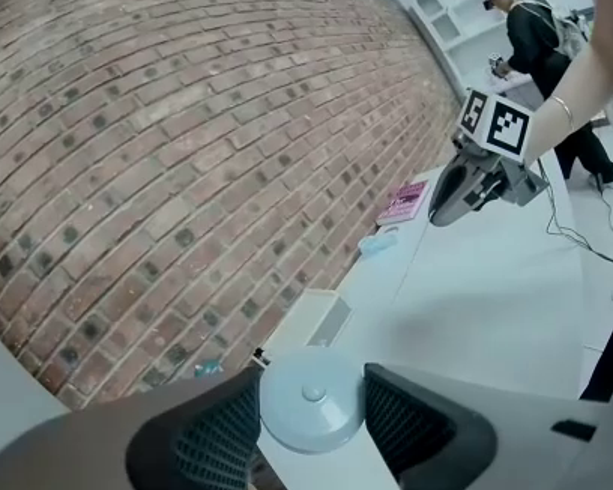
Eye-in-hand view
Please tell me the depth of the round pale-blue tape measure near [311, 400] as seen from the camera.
0.080 m
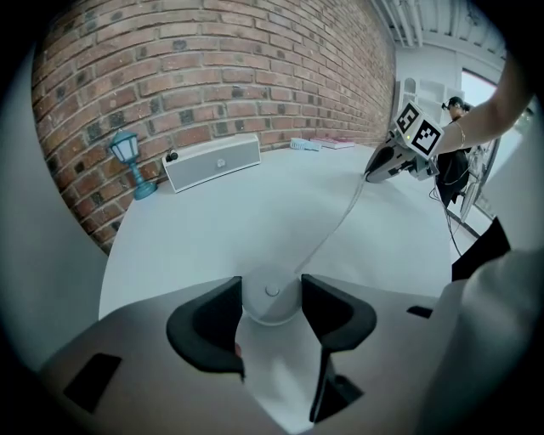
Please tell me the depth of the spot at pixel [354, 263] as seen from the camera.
0.122 m
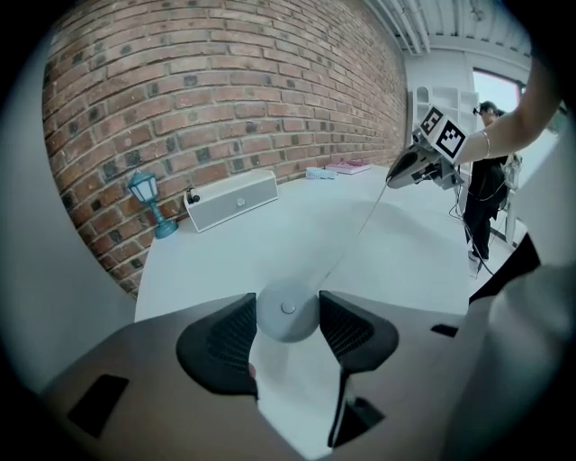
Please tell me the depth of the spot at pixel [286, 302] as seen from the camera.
0.091 m
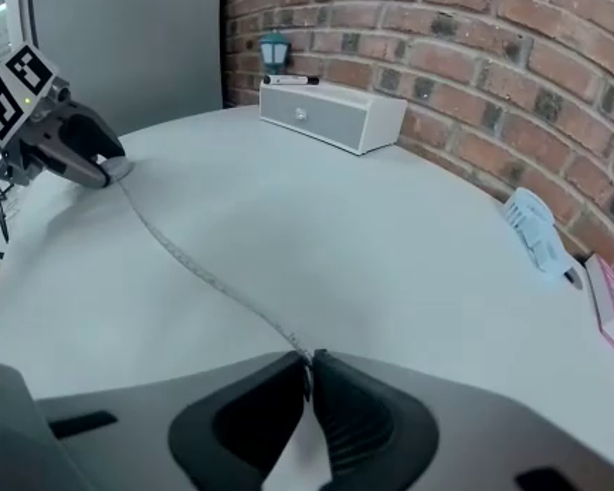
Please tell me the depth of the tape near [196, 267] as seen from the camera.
0.145 m
